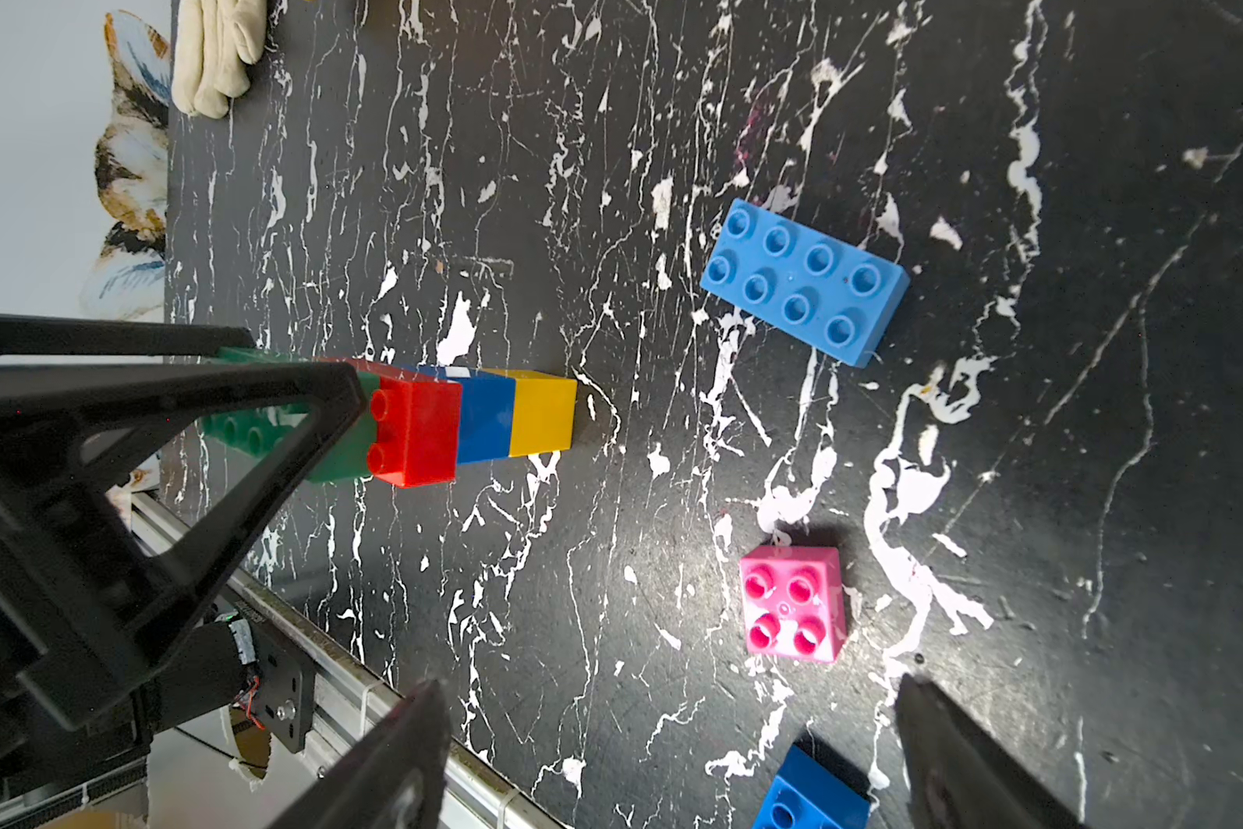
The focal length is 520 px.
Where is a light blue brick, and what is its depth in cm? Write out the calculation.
Location: (816, 286)
Edge pixels: (715, 247), (888, 321)
Size in the image = √((888 − 715)² + (321 − 247)²) = 188 px
Actual size ≈ 6.5 cm
Depth = focal length × actual size / size in the image = 520 × 6.5 / 188 = 18.0 cm
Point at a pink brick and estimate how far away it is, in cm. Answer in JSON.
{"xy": [789, 579], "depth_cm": 17.6}
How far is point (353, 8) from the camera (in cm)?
34.0
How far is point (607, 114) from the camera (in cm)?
23.7
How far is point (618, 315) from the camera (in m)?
0.236
